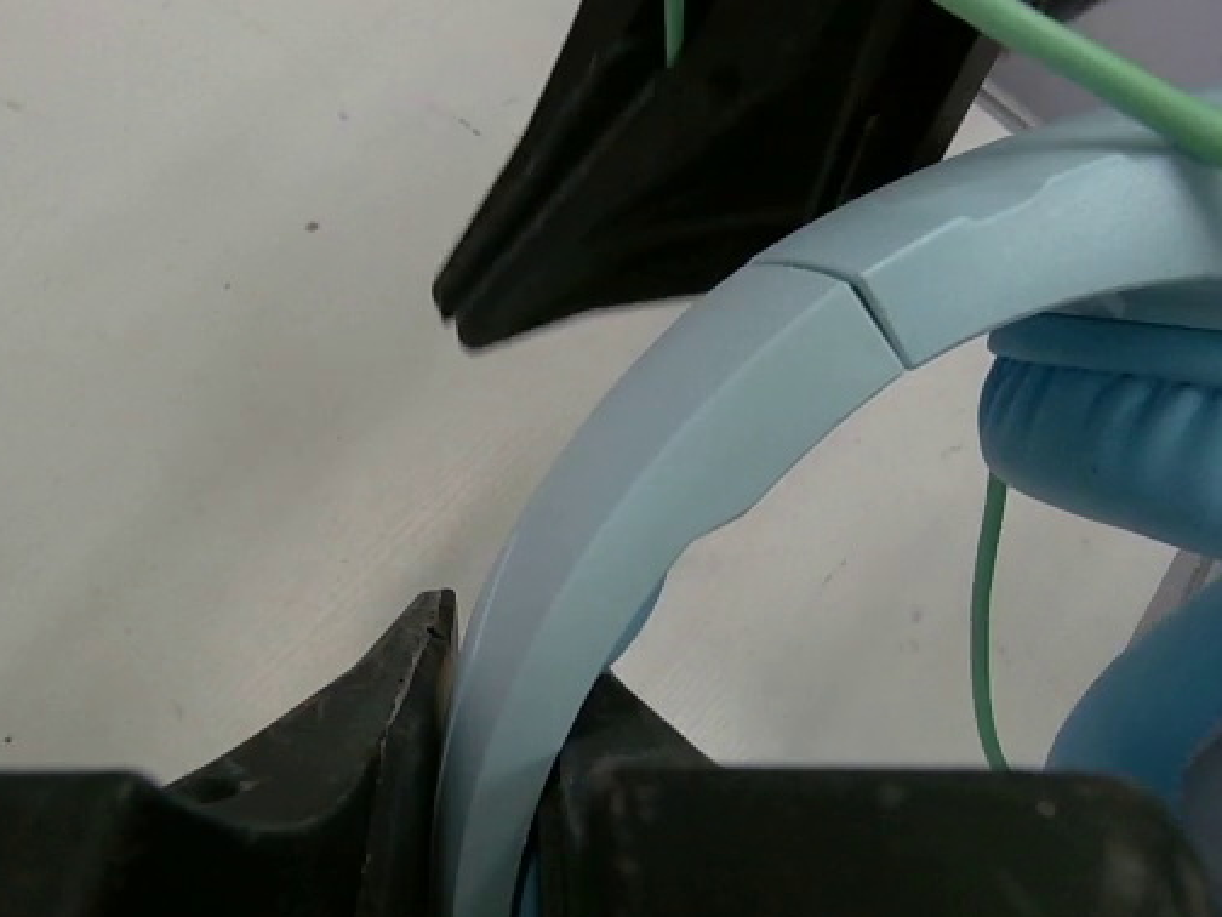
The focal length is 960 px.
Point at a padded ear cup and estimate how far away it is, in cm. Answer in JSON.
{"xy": [1172, 433], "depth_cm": 9.5}
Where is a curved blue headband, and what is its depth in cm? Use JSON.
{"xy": [1087, 219], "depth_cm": 7.8}
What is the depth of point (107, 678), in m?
0.410
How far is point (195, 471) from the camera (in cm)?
44.5
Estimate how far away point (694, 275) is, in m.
0.217
